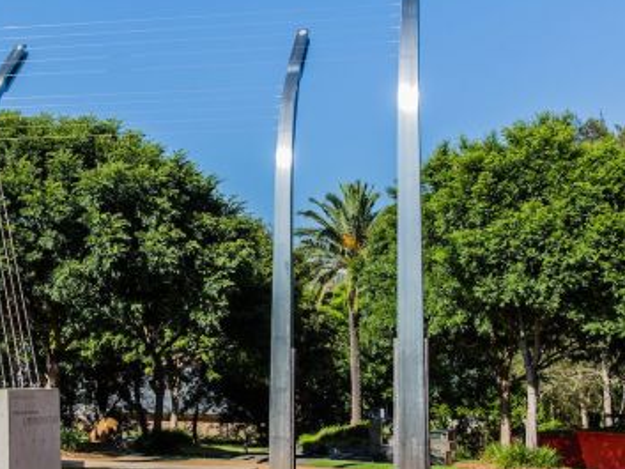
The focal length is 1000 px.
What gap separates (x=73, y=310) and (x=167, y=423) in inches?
1235

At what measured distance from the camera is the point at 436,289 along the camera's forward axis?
1348 inches

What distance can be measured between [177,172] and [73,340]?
6797 millimetres

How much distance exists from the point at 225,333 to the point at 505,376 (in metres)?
10.1

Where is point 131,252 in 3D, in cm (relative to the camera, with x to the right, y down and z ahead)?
(-584, 58, 3208)

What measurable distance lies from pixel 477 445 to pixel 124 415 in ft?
51.7

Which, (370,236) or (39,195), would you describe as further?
(370,236)

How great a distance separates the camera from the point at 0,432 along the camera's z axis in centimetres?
1108

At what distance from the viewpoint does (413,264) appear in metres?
15.8

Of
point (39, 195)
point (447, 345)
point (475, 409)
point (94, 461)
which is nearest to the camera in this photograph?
point (94, 461)

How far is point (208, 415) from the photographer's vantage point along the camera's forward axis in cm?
5721

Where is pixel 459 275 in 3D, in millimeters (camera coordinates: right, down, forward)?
(4774, 1323, 33567)

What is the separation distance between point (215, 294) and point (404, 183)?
17672mm

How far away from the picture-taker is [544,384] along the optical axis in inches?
2077

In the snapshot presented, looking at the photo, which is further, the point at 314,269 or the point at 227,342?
the point at 314,269

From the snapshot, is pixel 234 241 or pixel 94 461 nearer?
pixel 94 461

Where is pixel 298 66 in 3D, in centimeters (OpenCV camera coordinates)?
(-30, -342, 2037)

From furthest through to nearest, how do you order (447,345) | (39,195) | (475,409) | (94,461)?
(475,409) → (447,345) → (39,195) → (94,461)

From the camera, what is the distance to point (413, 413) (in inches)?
618

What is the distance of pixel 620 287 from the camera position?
105 feet

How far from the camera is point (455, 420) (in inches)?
1826

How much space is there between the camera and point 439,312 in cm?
3409

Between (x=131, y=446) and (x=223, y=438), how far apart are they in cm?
2050
